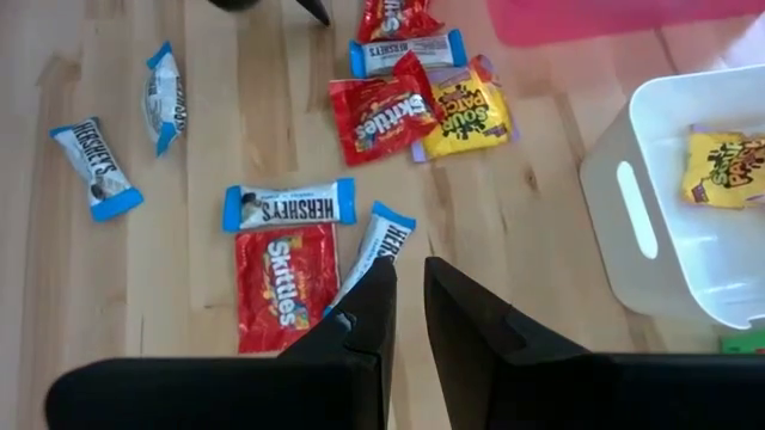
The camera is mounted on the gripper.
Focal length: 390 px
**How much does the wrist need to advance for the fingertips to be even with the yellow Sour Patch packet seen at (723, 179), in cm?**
Approximately 16.0 centimeters

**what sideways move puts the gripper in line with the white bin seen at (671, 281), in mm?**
Right by 141 millimeters

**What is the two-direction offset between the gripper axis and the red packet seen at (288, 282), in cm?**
Left by 7.4 centimeters, then down by 8.3 centimeters

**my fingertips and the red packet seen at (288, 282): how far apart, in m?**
Approximately 0.177 meters

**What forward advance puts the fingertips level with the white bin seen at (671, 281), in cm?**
Approximately 7.9 centimeters

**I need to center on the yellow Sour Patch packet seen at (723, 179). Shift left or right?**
Right

